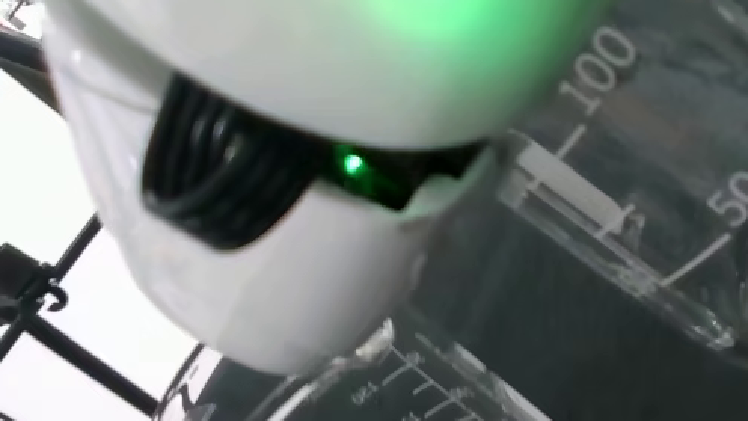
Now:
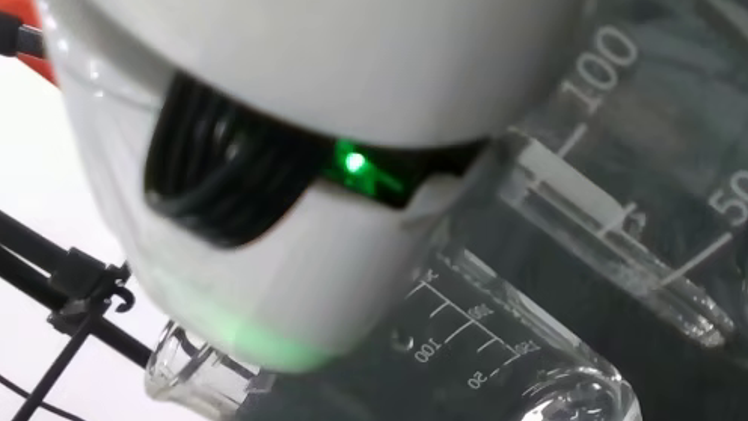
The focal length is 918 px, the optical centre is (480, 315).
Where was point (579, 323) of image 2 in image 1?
[546, 390]
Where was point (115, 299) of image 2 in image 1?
[48, 298]
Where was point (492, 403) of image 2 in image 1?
out of view
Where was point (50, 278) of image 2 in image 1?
out of view
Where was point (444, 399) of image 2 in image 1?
out of view
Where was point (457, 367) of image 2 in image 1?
out of view
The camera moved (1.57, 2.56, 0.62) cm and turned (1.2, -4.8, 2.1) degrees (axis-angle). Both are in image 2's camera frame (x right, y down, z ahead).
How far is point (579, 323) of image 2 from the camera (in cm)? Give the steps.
Match in image 1: (546, 390)
Lens distortion: small
Corrected for the turn = (546, 390) rotated by (-1.2, 4.8, -2.1) degrees = (627, 406)
Shift in y = 406 - 323 = 83 px
Pixels from centre = 406 - 315 = 91 px
Depth = (focal length × move down - pixels from centre × move ahead) / shift = (918 × 2.56 - 91 × 0.62) / 83 = (2350.08 - 56.42) / 83 = 2293.66 / 83 = 27.6 cm
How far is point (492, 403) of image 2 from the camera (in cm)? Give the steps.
Match in image 1: out of view, so can't triangulate
Estimated depth ≈ 23.8 cm
